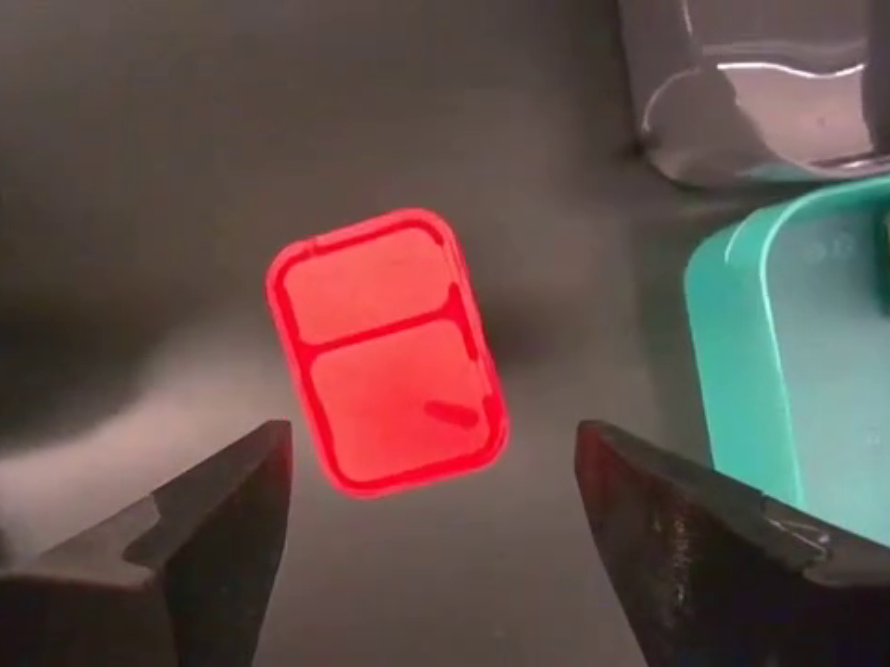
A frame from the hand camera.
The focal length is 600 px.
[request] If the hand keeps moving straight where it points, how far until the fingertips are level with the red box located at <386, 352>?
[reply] Approximately 3.9 centimeters
